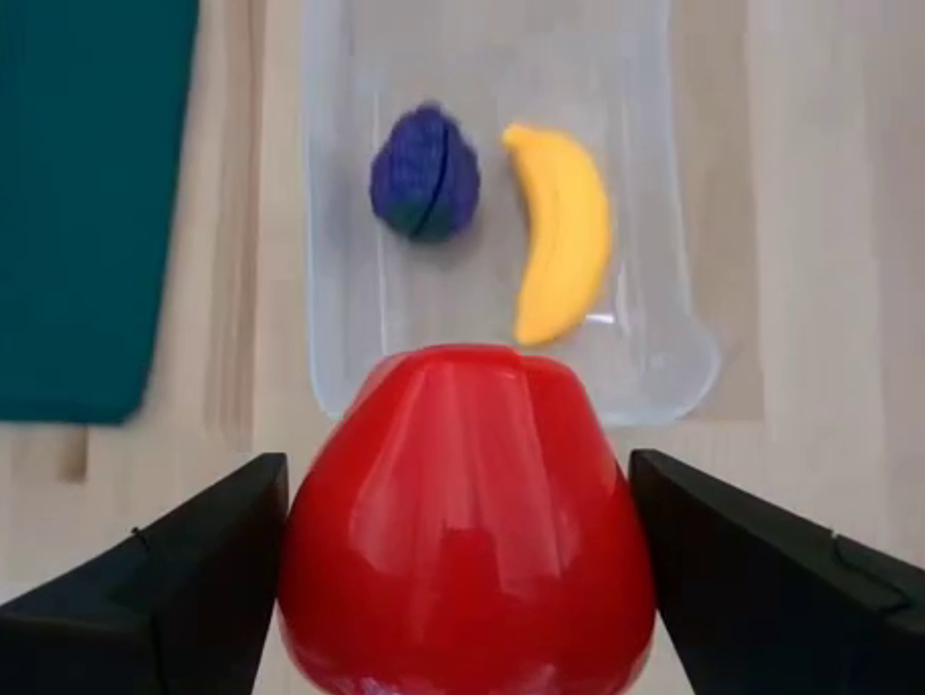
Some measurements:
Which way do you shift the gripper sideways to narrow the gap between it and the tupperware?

left

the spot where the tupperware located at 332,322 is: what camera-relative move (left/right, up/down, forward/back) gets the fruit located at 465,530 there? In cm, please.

left by 4, up by 4, forward by 24

